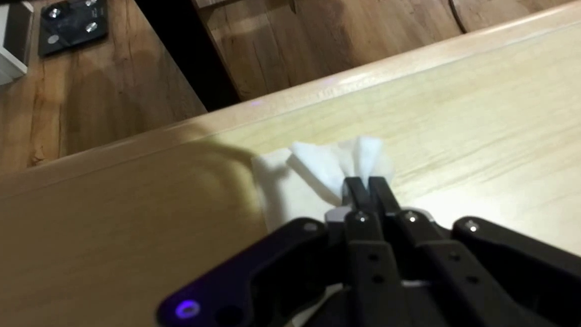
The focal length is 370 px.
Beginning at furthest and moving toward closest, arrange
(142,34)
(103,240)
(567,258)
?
(142,34)
(103,240)
(567,258)

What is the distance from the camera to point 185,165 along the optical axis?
0.667 ft

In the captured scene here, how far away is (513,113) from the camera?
184 millimetres

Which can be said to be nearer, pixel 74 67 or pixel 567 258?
pixel 567 258

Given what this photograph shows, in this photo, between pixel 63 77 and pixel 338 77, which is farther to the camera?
pixel 63 77

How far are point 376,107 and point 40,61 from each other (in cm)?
163.3

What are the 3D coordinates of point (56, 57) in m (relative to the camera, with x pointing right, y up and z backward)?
(-0.888, 0.402, -1.438)

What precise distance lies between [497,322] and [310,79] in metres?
1.159

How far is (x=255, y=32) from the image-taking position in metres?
1.325

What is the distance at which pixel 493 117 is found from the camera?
0.184 m

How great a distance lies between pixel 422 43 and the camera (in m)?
1.182

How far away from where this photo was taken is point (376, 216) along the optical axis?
0.431 ft

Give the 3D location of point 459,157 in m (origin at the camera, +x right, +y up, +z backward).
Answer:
(0.083, 0.003, -0.178)

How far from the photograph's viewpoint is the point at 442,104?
0.632ft

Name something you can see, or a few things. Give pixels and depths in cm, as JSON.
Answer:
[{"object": "white cloth", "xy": [314, 163], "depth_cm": 18.0}]

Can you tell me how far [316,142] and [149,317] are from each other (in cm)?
11.6

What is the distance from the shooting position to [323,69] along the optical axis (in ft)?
3.937

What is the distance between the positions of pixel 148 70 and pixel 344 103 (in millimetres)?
1275
